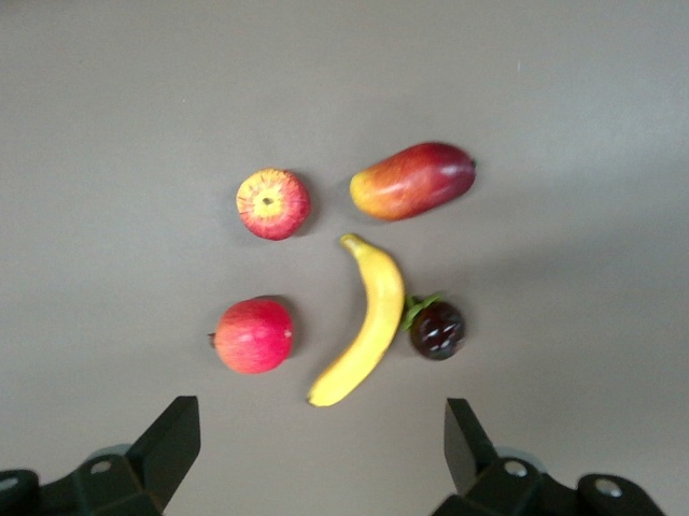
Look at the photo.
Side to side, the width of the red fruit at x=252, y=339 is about 7.8 cm.
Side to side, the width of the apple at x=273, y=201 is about 6.6 cm.
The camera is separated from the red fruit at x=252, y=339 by 40.4 cm.
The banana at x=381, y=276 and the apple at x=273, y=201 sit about 13.0 cm from each other.
